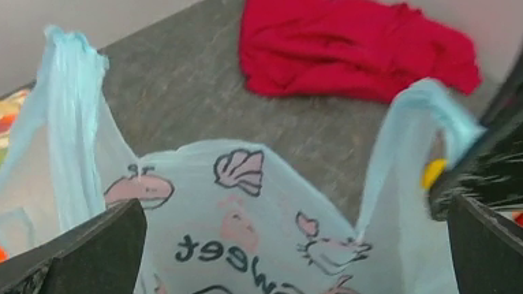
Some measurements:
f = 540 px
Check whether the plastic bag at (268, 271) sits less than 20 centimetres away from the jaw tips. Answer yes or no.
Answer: No.
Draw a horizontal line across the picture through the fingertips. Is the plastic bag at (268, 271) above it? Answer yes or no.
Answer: No.
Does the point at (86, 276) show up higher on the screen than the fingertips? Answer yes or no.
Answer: No.
